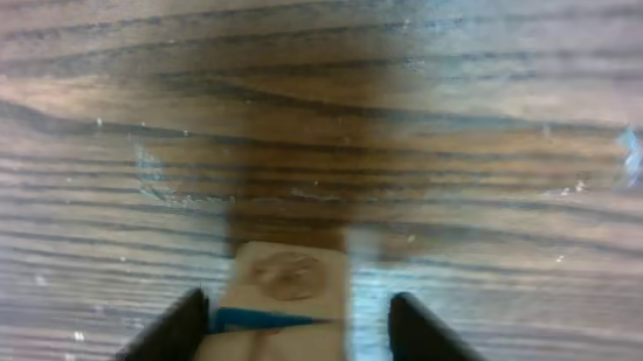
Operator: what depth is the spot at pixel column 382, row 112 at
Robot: Approximately 3.8 inches.
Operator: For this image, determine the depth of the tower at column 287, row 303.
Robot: About 3.5 inches from the camera.
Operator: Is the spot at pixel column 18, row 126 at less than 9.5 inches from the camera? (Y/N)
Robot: Y
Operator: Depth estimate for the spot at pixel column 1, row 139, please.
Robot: It's 4.1 inches away.
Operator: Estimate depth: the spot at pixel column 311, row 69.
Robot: 3.7 inches.
